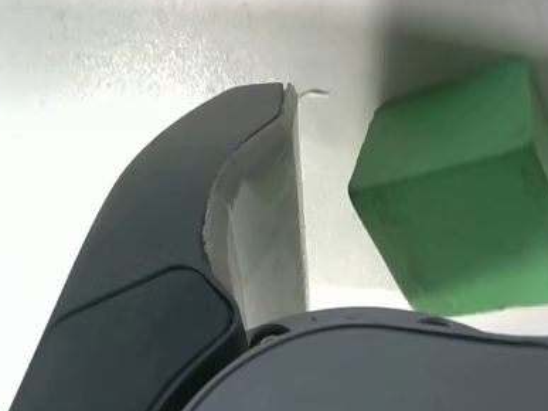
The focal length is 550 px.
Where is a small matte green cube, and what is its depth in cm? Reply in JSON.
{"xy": [473, 186], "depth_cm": 10.5}
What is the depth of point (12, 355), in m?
0.302
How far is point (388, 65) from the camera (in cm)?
14.4
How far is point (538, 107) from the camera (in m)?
0.123
